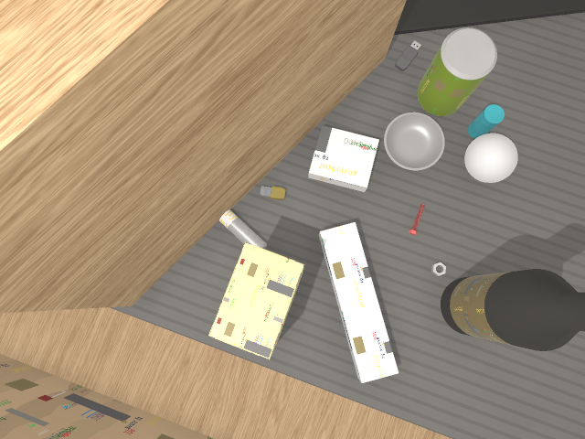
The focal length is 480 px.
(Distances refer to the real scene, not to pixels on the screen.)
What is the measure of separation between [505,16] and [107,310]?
1.175m

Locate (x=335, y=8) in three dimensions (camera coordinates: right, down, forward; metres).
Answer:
(0.037, -0.182, 0.411)

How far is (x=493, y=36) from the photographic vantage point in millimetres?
691

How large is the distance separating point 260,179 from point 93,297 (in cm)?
27.0

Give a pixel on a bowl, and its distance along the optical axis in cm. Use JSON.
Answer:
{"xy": [414, 141], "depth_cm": 66.2}

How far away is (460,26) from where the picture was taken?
2.268 ft

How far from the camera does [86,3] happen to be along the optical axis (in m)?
0.239

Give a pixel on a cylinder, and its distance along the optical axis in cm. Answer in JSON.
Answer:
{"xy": [485, 121], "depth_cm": 61.2}

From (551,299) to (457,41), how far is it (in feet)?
1.049

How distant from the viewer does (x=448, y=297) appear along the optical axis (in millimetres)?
602

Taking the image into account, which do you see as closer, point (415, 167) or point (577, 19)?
point (415, 167)

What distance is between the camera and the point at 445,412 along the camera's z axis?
0.608 meters

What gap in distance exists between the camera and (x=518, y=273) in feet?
1.477

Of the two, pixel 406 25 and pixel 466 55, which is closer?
pixel 466 55

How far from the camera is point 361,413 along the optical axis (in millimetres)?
1273

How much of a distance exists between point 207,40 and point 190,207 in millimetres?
246

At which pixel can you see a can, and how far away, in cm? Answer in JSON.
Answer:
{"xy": [456, 70], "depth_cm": 55.4}

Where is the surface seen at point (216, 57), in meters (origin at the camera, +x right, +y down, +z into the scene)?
(-0.051, -0.108, 0.317)

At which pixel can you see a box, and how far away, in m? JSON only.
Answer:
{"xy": [357, 303], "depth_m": 0.593}

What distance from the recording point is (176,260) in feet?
2.088
